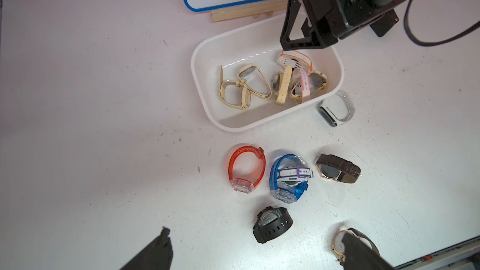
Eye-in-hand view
(1) Should the camera swing right or left to bring the brown-strapped watch @ [338, 169] toward the centre of the view?
Solution: right
(2) Shifting my gaze from the orange watch @ [245, 166] to the white-banded watch @ [335, 110] in this shot, do my eyes move left or right?
Solution: right
(3) Which half of the photo would a careless crop have to discard to lose the brown-strapped watch @ [338, 169], right or left?
Solution: right
(4) From the camera's view, does the white-banded watch @ [335, 110] add to the count of things on the gripper's left side?
Solution: no
(5) Suppose the image is a map with north at the top. Is the brown-strapped watch @ [338, 169] north of the black watch @ [272, 224]?
Solution: yes
